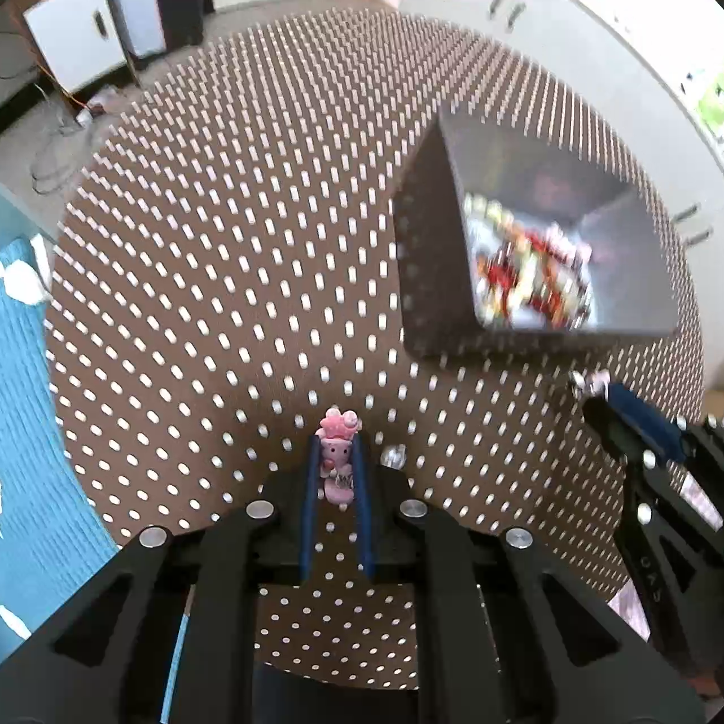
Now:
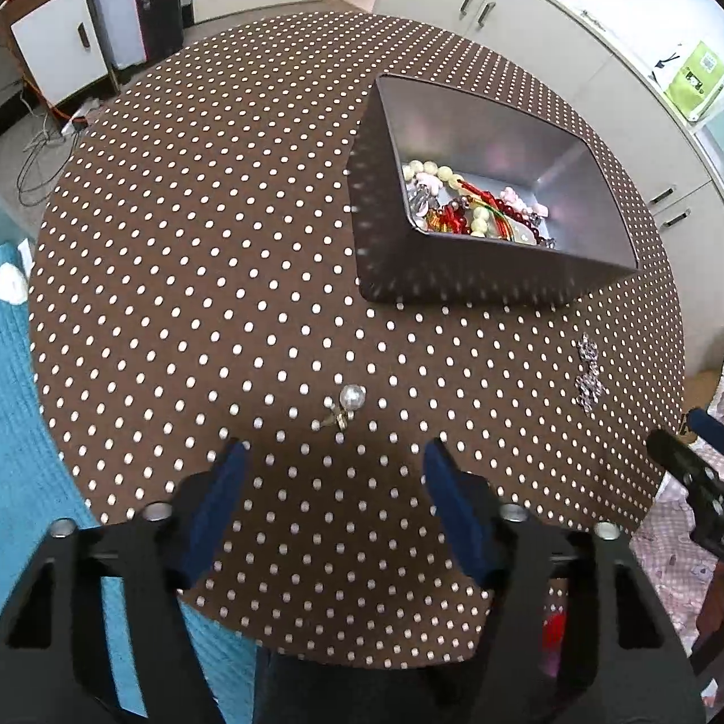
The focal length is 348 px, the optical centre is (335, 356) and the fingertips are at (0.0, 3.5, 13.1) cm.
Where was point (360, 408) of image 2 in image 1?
[401, 467]
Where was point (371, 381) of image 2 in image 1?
[411, 440]
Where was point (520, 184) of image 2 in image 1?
[564, 219]
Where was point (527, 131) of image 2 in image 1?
[582, 176]
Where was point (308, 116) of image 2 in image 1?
[350, 137]
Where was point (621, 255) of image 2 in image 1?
[664, 316]
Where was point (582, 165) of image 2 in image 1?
[631, 212]
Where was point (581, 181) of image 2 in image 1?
[628, 227]
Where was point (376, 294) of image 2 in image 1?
[422, 353]
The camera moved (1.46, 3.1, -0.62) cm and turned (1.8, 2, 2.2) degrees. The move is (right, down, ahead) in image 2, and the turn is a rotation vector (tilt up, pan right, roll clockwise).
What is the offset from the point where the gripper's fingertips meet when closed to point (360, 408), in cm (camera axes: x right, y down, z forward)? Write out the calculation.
Same point in image 1: (401, 467)
Lens distortion: small
Without the rotation = (401, 467) rotated by (-1.8, -2, -2.2) degrees = (394, 476)
Shift in y = 476 - 408 = 68 px
Pixels from centre = 476 - 356 = 120 px
Depth = (focal length * move down - pixels from centre * move ahead) / shift = (348 * 3.1 - 120 * (-0.62)) / 68 = (1078.8 - (-74.4)) / 68 = 1153.2 / 68 = 17.0 cm
Right of the camera = (x - centre x) * depth / focal length = (360 - 335) * 17.0 / 348 = 1.2 cm
Down from the camera = (y - centre y) * depth / focal length = (408 - 356) * 17.0 / 348 = 2.5 cm
From the fingertips = (right, down, depth) - fingertips = (1.2, 2.5, 17.0) - (0.0, 3.5, 13.1) = (1.2, -1.0, 3.9) cm
Is that point where the fingertips would close? no
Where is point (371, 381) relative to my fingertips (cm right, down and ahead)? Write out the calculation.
Same point in image 1: (411, 440)
Lens distortion: small
Without the rotation = (411, 440) rotated by (-1.8, -2, -2.2) degrees = (402, 448)
Shift in y = 448 - 381 = 67 px
Pixels from centre = 448 - 356 = 92 px
Depth = (focal length * move down - pixels from centre * move ahead) / shift = (348 * 3.1 - 92 * (-0.62)) / 67 = (1078.8 - (-57.04)) / 67 = 1135.84 / 67 = 17.0 cm
Right of the camera = (x - centre x) * depth / focal length = (371 - 335) * 17.0 / 348 = 1.8 cm
Down from the camera = (y - centre y) * depth / focal length = (381 - 356) * 17.0 / 348 = 1.2 cm
From the fingertips = (right, down, depth) - fingertips = (1.8, 1.2, 17.0) - (0.0, 3.5, 13.1) = (1.8, -2.3, 3.9) cm
Is that point where the fingertips would close? no
